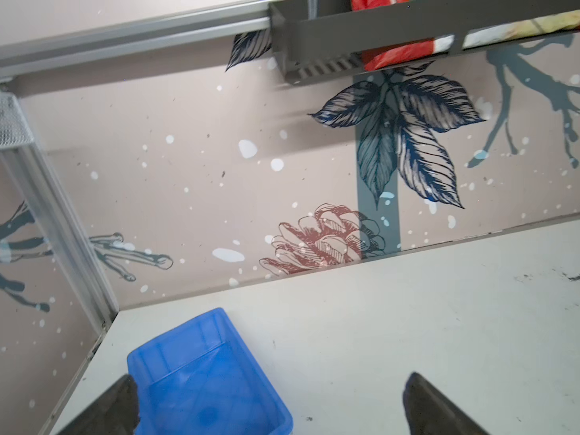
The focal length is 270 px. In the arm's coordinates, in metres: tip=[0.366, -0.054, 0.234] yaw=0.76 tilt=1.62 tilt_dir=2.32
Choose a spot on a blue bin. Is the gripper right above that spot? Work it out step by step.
Blue bin: pixel (215, 425)
Going straight down, the gripper lands: below the image
Offset right in the image ~ -0.093 m
Offset up in the image ~ 0.133 m
Image right, in the arm's axes = (cos(yaw), sin(yaw)) = (cos(0.76), sin(0.76)) = (0.725, 0.689)
Image up, in the arm's axes = (-sin(yaw), cos(yaw)) = (-0.689, 0.725)
Move = offset right * image right + offset up * image up = -0.093 * (0.725, 0.689) + 0.133 * (-0.689, 0.725) = (-0.159, 0.032) m
New position = tip + move = (0.366, -0.054) + (-0.159, 0.032) = (0.207, -0.022) m
Distance to move = sqrt((-0.159)**2 + 0.032**2) = 0.162 m
Lined up (within 0.02 m)? 0.162 >= 0.02, so no
